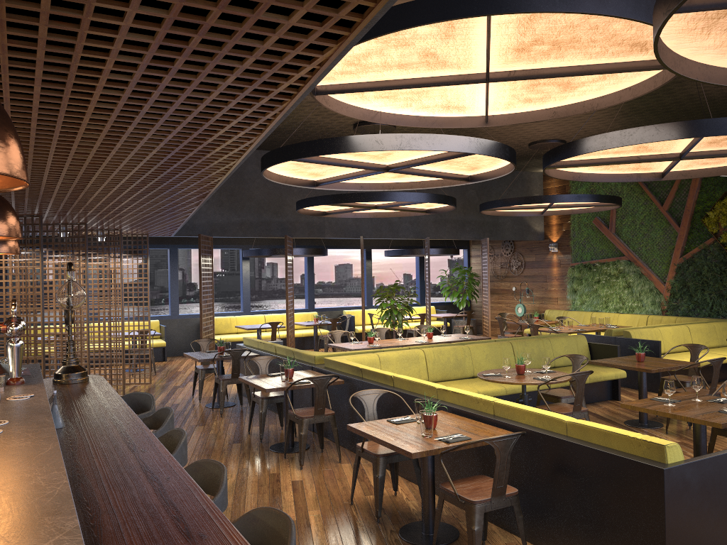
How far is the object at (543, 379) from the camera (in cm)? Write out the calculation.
Edges: (532, 377), (552, 380)
True span ≈ 20.4 cm
Span in pixels = sqrt((552 - 532)^2 + (380 - 377)^2) = 20 px
Focal length ≈ 630 px
Depth = focal length * true span / span in pixels = 630 * 20.4 / 20 = 642.6 cm
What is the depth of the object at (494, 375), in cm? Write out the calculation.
Edges: (483, 374), (502, 374)
True span ≈ 21.1 cm
Span in pixels = 502 - 483 = 19 px
Depth = focal length * true span / span in pixels = 630 * 21.1 / 19 = 699.6 cm
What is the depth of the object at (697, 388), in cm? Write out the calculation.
Edges: (697, 375), (697, 402)
True span ≈ 23.2 cm
Span in pixels = 402 - 375 = 27 px
Depth = focal length * true span / span in pixels = 630 * 23.2 / 27 = 541.3 cm
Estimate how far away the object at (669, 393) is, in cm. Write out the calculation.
Edges: (669, 379), (669, 405)
True span ≈ 22.0 cm
Span in pixels = 405 - 379 = 26 px
Depth = focal length * true span / span in pixels = 630 * 22.0 / 26 = 533.1 cm
